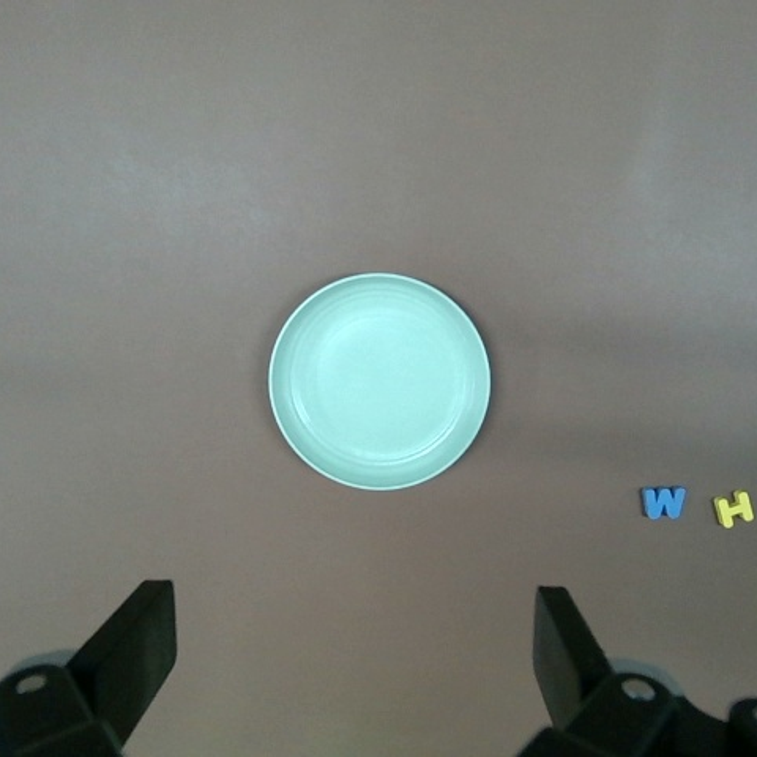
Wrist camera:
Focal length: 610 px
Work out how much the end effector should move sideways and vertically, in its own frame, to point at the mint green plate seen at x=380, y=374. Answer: 0.003 meters to the left, 0.036 meters up
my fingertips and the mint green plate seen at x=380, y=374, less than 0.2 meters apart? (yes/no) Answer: no
